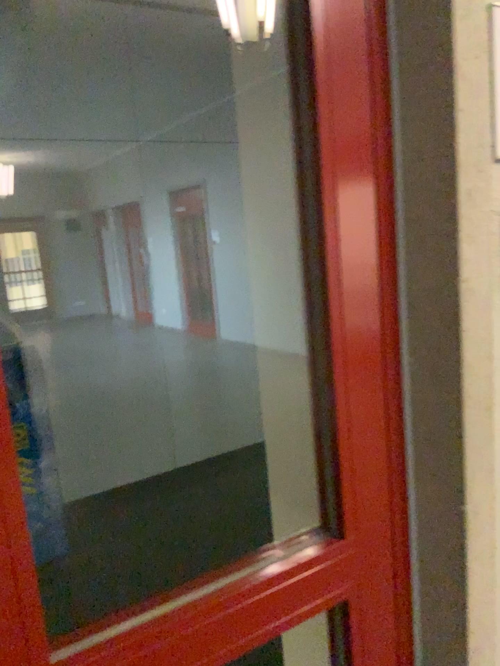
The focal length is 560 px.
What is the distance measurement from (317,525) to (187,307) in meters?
2.78

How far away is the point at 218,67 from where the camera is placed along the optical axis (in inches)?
141

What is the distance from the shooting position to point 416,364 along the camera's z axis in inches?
31.9

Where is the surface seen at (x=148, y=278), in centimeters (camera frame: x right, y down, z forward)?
(-62, -29, 343)

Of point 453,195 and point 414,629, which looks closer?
point 453,195

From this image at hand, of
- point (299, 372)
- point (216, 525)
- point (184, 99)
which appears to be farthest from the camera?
point (184, 99)

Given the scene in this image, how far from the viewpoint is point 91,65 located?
124 inches

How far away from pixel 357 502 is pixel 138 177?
2.90m

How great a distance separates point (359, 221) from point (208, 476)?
3.12 m

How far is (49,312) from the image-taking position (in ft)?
10.3

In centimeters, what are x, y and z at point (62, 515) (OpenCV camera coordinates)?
(-97, 99, 290)

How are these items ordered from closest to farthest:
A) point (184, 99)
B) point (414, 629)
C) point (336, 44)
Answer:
point (336, 44) → point (414, 629) → point (184, 99)

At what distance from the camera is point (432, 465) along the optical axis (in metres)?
0.83

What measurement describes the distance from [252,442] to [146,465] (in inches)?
30.8

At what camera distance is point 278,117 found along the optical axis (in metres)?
1.29

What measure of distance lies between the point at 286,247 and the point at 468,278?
58 centimetres

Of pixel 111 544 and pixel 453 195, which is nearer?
pixel 453 195

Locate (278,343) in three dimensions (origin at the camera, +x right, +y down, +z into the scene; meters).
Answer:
(0.07, 0.04, 1.36)

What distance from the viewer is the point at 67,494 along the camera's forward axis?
3215mm

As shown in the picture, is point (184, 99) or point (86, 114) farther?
point (184, 99)

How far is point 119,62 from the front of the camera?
322 centimetres

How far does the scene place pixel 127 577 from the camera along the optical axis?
2.58 meters

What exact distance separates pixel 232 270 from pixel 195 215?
1.46 feet
